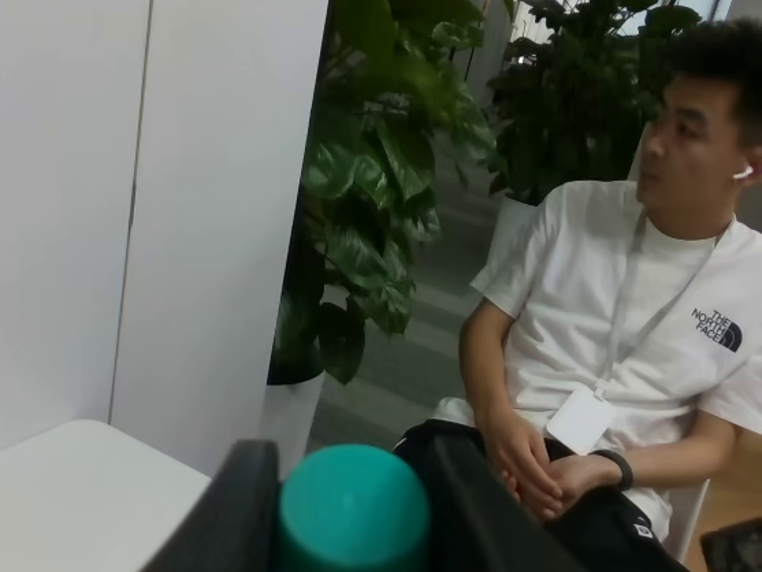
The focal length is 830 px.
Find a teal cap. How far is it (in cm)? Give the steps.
Pixel: (353, 502)
Edge pixels: (279, 531), (427, 531)
Size in pixels = 427 - 279 = 148 px
Actual size ≈ 1.9 cm
Distance from the camera = focal length × actual size / size in pixels = 830 × 1.9 / 148 = 10.7 cm
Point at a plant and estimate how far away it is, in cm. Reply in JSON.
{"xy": [389, 91], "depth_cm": 131.0}
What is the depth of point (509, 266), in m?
1.283
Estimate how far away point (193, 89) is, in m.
0.803
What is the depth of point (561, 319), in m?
1.182
